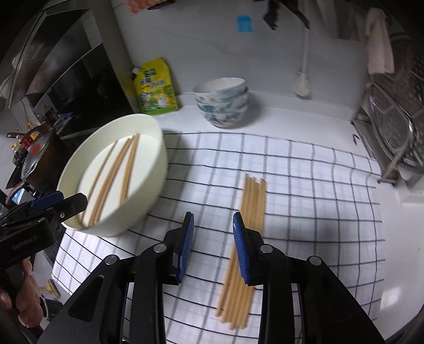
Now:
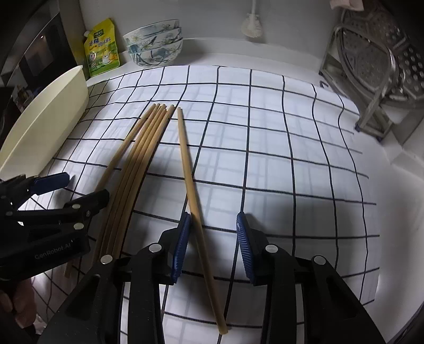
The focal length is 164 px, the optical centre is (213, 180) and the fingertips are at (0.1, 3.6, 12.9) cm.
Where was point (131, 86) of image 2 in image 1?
[213, 149]
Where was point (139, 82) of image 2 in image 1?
[220, 146]
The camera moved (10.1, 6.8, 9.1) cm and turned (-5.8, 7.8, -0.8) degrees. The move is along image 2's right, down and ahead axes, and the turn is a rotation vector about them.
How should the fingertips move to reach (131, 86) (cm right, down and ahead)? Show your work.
In image 1: (213, 149)
Lens distortion: too large to triangulate
Depth by eye: about 22.4 cm
Right of the camera: about -14.3 cm
Down from the camera: about -16.4 cm
Offset = (right, down, depth) - fingertips = (-14.3, -16.4, 22.4) - (0.1, 3.6, 12.9) = (-14.4, -20.0, 9.5) cm
Between the fingers? no
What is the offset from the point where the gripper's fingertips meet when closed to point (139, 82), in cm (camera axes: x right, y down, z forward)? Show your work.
In image 1: (220, 146)
Lens distortion: too large to triangulate
Depth by eye: about 22.5 cm
Right of the camera: about -12.8 cm
Down from the camera: about -17.1 cm
Offset = (right, down, depth) - fingertips = (-12.8, -17.1, 22.5) - (0.1, 3.6, 12.9) = (-12.9, -20.7, 9.6) cm
Between the fingers? no
